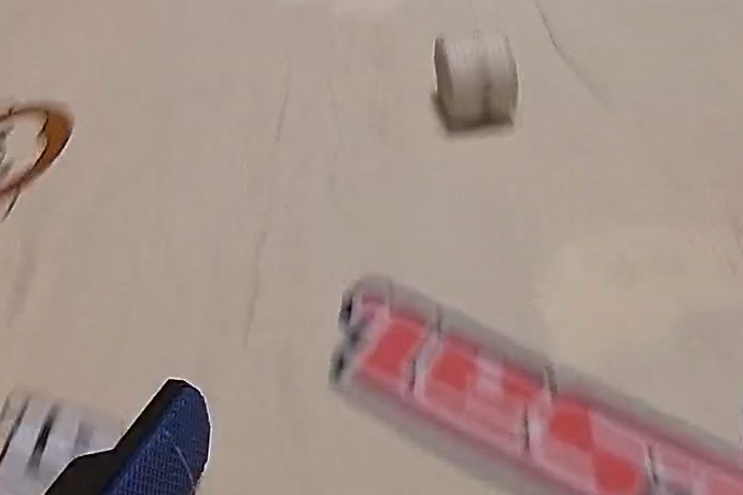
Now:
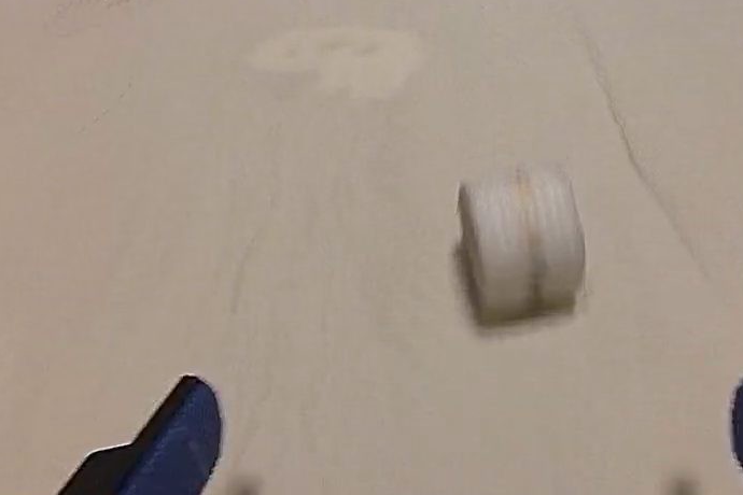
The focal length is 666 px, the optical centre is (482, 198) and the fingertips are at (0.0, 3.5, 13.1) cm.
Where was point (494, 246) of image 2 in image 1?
[459, 73]
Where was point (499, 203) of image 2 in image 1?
[462, 49]
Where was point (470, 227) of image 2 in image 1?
[442, 66]
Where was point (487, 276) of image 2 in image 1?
[454, 94]
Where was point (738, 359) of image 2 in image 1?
[634, 158]
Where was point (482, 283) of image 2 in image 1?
[451, 101]
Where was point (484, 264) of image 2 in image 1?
[451, 86]
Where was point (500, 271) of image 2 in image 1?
[462, 90]
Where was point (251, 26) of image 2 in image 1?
out of view
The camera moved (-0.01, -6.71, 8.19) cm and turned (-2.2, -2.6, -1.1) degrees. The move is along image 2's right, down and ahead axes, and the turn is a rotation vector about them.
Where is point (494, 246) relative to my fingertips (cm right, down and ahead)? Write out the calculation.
Same point in image 1: (459, 73)
Lens distortion: small
With the camera's turn undone = (459, 73) rotated by (2.2, 2.6, 1.1) degrees = (492, 46)
Shift in y = 46 - 246 = -200 px
Pixels from centre = 46 - 198 = -152 px
Depth = (focal length * move down - pixels from centre * move ahead) / shift = (666 * (-6.71) - (-152) * 8.19) / (-200) = (-4468.86 - (-1244.88)) / (-200) = -3223.98 / (-200) = 16.1 cm
Right of the camera = (x - centre x) * depth / focal length = (494 - 482) * 16.1 / 666 = 0.3 cm
Down from the camera = (y - centre y) * depth / focal length = (246 - 198) * 16.1 / 666 = 1.2 cm
Offset = (right, down, depth) - fingertips = (0.3, 1.2, 16.1) - (0.0, 3.5, 13.1) = (0.3, -2.3, 3.0) cm
Between the fingers? no
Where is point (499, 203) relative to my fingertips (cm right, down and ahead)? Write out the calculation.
Same point in image 1: (462, 49)
Lens distortion: small
With the camera's turn undone = (462, 49) rotated by (2.2, 2.6, 1.1) degrees = (495, 22)
Shift in y = 22 - 203 = -181 px
Pixels from centre = 22 - 198 = -176 px
Depth = (focal length * move down - pixels from centre * move ahead) / shift = (666 * (-6.71) - (-176) * 8.19) / (-181) = (-4468.86 - (-1441.44)) / (-181) = -3027.42 / (-181) = 16.7 cm
Right of the camera = (x - centre x) * depth / focal length = (499 - 482) * 16.7 / 666 = 0.4 cm
Down from the camera = (y - centre y) * depth / focal length = (203 - 198) * 16.7 / 666 = 0.1 cm
Offset = (right, down, depth) - fingertips = (0.4, 0.1, 16.7) - (0.0, 3.5, 13.1) = (0.4, -3.4, 3.6) cm
Between the fingers? no
